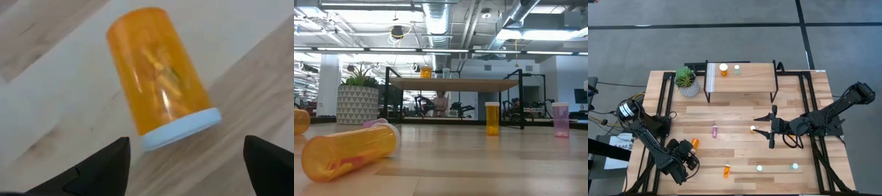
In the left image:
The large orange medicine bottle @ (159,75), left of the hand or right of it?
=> From what I can see, left.
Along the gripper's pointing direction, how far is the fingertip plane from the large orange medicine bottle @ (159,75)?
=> 1.3cm more.
